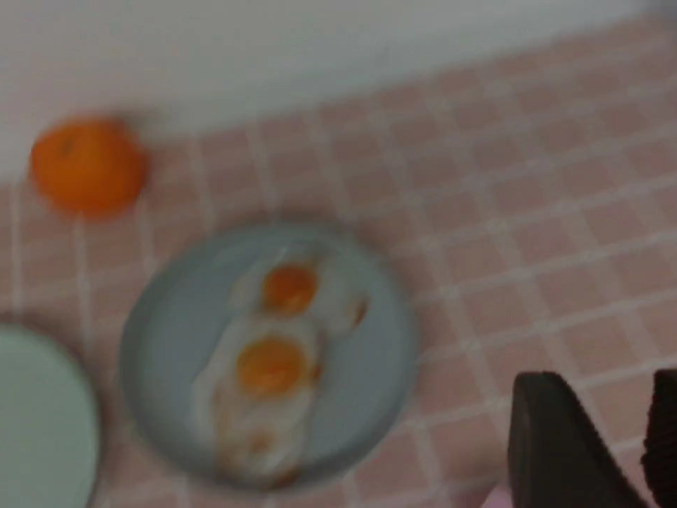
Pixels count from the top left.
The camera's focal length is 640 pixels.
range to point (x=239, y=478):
36.7 centimetres
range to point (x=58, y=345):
43.6 centimetres
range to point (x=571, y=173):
43.9 centimetres
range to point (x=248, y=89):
51.9 centimetres
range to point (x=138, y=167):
46.2 centimetres
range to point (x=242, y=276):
43.2 centimetres
